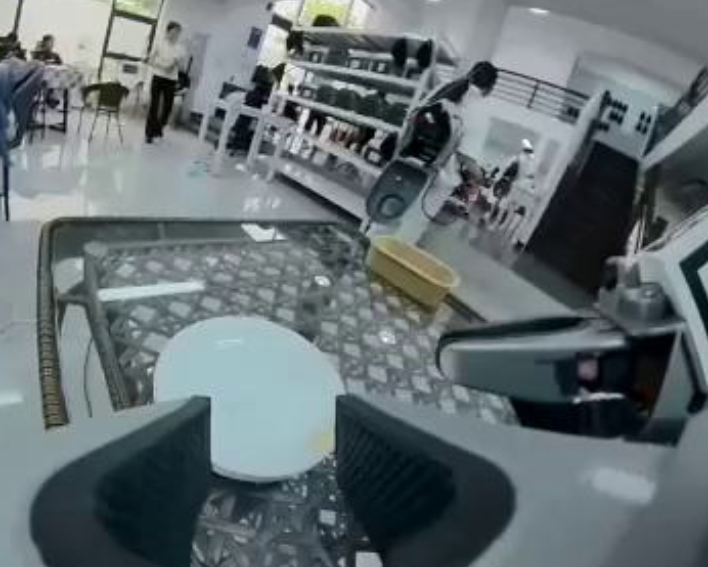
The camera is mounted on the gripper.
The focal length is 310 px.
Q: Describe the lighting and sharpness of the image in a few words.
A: Brightly lit, but somewhat soft and blurry.
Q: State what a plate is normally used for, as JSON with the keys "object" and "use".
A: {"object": "plate", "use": "holding or serving food"}
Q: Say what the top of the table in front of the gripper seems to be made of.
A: It seems to be made of clear glass over a patterned, woven-looking layer.
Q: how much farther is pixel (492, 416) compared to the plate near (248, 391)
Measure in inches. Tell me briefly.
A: 5.4 in, approximately.
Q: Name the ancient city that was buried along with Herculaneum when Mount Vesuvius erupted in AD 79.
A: The city was Pompeii.
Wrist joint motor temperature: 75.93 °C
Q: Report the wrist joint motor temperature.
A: 75.93 °C
